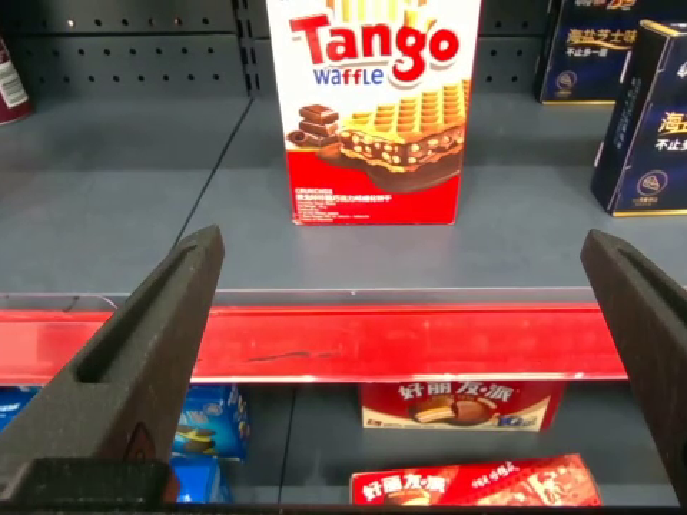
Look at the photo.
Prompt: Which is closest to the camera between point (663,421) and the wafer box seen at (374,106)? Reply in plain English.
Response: Of point (663,421) and the wafer box seen at (374,106), nearest the camera position is point (663,421).

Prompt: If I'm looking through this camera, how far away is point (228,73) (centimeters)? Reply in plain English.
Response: From the viewpoint of this photo, point (228,73) is 49.8 cm away.

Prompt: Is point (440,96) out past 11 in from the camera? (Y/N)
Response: N

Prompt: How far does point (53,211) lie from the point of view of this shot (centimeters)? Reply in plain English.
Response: In this image, the depth of point (53,211) is roughly 31.0 cm.

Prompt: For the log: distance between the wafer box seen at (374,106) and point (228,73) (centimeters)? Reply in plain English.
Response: A straight line from the wafer box seen at (374,106) to point (228,73) would be 31.9 cm long.

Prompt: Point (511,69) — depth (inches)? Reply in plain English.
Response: The distance from the camera to point (511,69) is 17.6 in.

